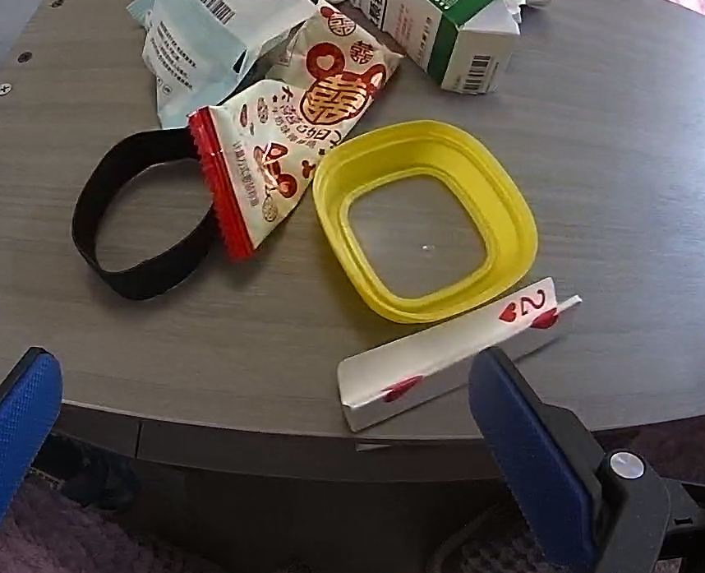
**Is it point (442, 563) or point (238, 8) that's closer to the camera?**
Point (238, 8).

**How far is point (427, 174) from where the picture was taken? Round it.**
19 cm.

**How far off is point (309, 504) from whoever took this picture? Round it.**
68 cm.

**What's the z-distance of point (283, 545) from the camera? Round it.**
65 cm.

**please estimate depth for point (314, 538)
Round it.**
66 cm.

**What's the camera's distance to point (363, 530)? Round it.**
67 cm.

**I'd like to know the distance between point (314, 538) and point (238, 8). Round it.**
68 cm.

